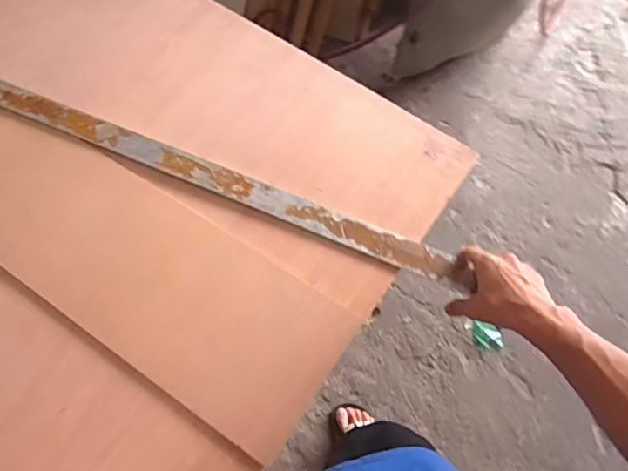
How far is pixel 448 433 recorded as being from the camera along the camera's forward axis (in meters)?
1.35

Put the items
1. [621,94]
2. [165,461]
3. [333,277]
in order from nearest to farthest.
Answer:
[165,461] → [333,277] → [621,94]

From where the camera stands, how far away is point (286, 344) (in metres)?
0.60

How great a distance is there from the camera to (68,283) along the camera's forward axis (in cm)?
60.1

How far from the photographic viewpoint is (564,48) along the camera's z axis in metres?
1.79

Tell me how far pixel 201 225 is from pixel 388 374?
36.01 inches

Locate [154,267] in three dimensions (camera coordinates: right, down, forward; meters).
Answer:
(-0.199, 0.040, 0.617)

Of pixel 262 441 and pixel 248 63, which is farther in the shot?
pixel 248 63

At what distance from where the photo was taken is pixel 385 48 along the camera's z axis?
1698 millimetres

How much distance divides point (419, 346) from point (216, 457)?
96.9 cm

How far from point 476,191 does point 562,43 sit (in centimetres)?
62.3

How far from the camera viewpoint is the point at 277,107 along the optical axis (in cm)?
72.3

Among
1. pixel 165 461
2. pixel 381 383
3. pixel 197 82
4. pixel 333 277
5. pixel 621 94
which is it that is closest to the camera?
pixel 165 461

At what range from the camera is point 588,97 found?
1738 mm

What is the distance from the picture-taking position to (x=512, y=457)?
1351 millimetres

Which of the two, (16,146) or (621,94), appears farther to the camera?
(621,94)

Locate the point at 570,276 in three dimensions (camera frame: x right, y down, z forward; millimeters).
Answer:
(698, 115, 1528)

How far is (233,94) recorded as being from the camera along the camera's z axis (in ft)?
2.39

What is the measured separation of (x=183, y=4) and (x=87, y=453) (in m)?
0.64

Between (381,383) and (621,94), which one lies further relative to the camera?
(621,94)

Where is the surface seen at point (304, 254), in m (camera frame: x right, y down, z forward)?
(-0.013, 0.024, 0.637)

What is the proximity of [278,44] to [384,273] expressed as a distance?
0.37 metres

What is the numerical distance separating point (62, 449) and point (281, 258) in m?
0.34
